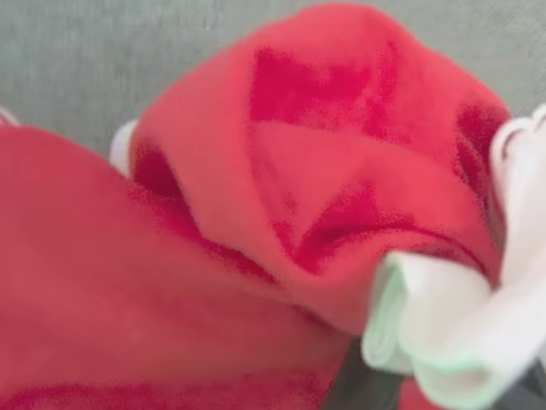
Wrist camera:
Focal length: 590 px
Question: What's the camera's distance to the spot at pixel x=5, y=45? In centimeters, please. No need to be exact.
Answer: Looking through the camera, the spot at pixel x=5, y=45 is about 18 cm away.

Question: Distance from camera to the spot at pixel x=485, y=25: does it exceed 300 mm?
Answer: No

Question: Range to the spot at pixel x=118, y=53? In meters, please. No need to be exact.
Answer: From the viewpoint of this photo, the spot at pixel x=118, y=53 is 0.18 m away.

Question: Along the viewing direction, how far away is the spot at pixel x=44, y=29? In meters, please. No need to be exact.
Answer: The z-distance from the camera to the spot at pixel x=44, y=29 is 0.18 m.

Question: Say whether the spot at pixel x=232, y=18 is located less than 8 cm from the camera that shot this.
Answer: No

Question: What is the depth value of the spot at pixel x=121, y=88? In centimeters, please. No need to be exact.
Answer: The spot at pixel x=121, y=88 appears at a camera distance of 18 cm.

